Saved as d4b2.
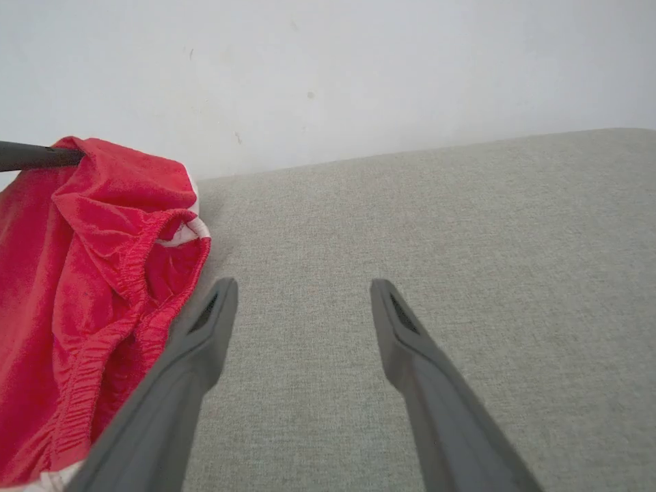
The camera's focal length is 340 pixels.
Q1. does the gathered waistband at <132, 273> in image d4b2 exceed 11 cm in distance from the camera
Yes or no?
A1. yes

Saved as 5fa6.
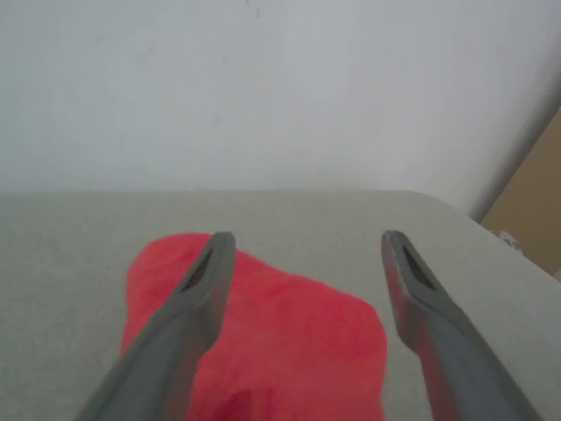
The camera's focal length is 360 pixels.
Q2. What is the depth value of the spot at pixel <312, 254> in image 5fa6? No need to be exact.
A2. 35 cm

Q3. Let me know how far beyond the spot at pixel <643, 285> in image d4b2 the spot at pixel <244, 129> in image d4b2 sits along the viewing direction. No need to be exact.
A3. 31 cm

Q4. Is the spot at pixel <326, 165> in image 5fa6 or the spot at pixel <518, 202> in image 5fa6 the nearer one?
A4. the spot at pixel <326, 165> in image 5fa6

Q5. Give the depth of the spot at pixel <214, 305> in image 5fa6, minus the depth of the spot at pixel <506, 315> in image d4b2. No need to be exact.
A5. -13 cm

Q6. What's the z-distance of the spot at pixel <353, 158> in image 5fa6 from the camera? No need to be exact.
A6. 72 cm

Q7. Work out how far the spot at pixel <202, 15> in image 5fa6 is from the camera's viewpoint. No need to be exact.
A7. 44 cm

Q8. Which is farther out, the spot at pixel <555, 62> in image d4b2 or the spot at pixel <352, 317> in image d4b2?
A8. the spot at pixel <555, 62> in image d4b2

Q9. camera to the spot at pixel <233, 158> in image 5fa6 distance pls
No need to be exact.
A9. 60 cm

